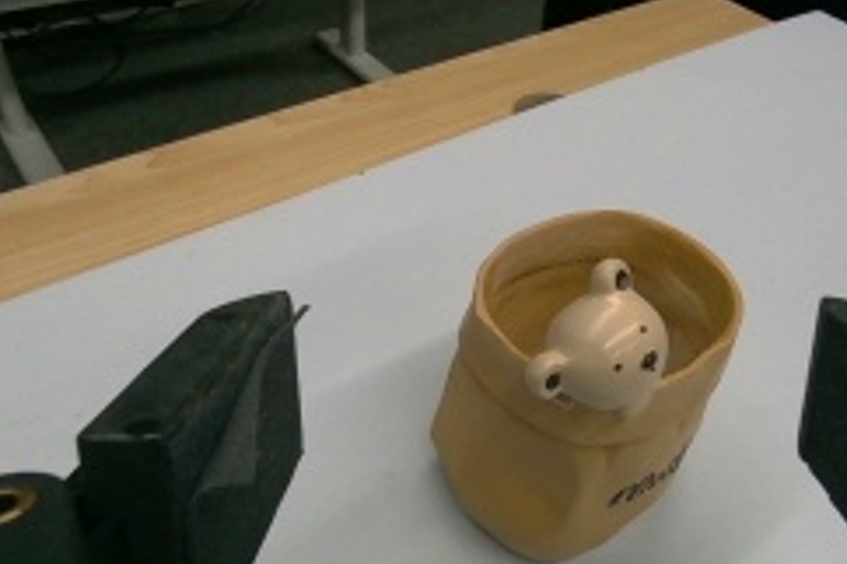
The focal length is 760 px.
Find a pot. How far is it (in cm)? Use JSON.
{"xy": [582, 380], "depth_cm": 16.8}
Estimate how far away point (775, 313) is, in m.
0.325
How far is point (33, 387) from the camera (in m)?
0.266
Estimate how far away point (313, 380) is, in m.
0.279
